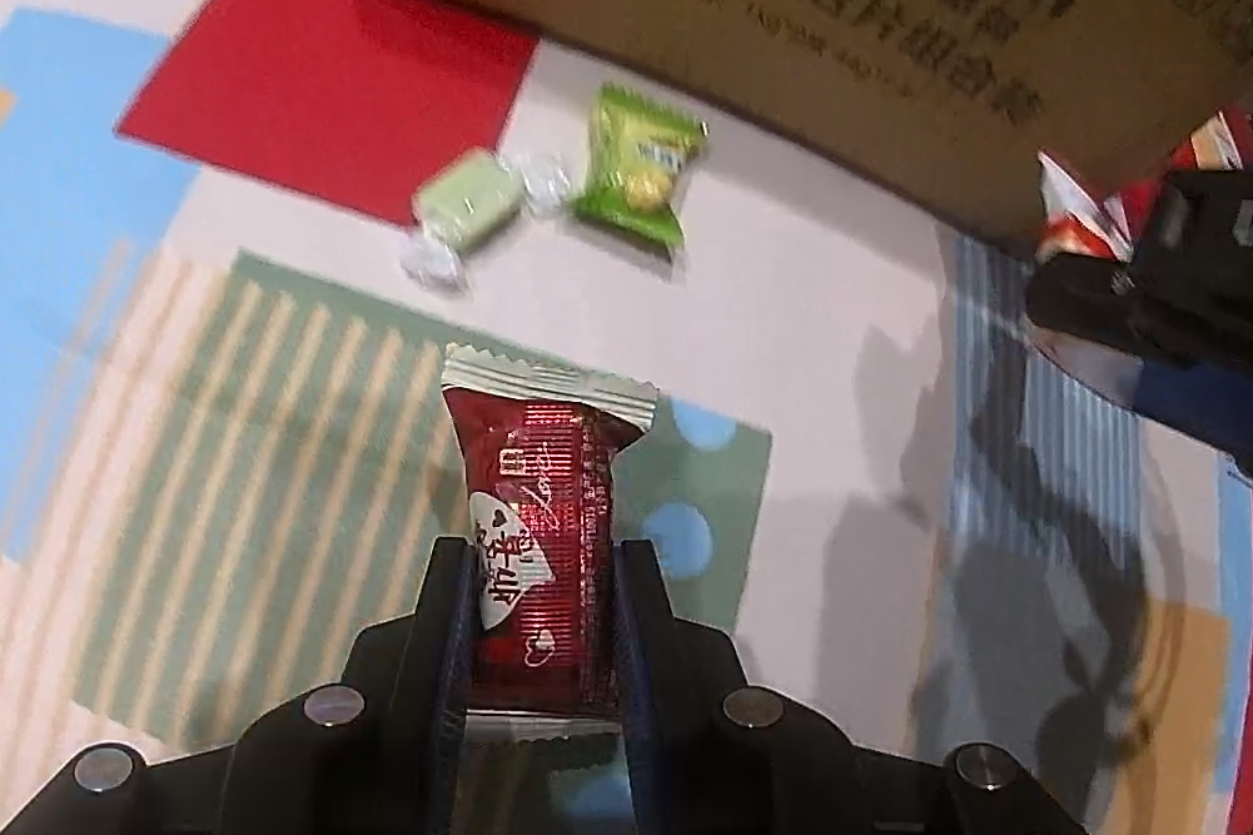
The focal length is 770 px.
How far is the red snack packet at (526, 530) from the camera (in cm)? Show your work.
Physical size ~ 5.3 cm
Opposite edges: (500, 706), (552, 367)
Size in pixels = sqrt((552 - 500)**2 + (706 - 367)**2) = 343 px
Distance = focal length * physical size / size in pixels = 770 * 5.3 / 343 = 11.9 cm
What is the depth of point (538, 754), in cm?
14.6
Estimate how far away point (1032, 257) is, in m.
0.220
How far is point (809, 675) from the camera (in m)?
0.164
